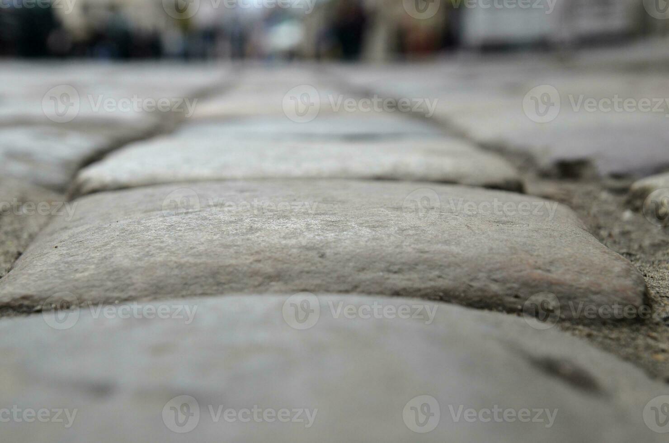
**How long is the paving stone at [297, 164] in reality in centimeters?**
16.5 cm.

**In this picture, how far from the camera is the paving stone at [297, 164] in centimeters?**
33.8 cm.

